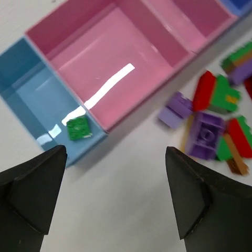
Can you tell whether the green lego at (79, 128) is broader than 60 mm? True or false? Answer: False.
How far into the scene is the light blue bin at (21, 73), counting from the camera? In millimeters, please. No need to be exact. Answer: The camera is 322 mm from the light blue bin at (21, 73).
